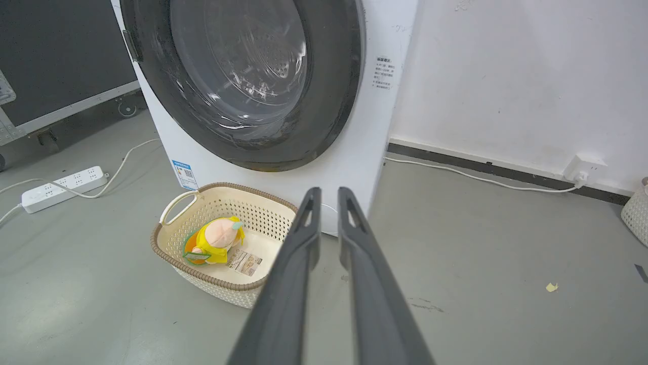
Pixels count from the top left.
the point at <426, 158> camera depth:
1042 mm
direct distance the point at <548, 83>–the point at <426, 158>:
451 mm
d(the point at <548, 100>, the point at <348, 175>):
758 mm
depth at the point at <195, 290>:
589 mm
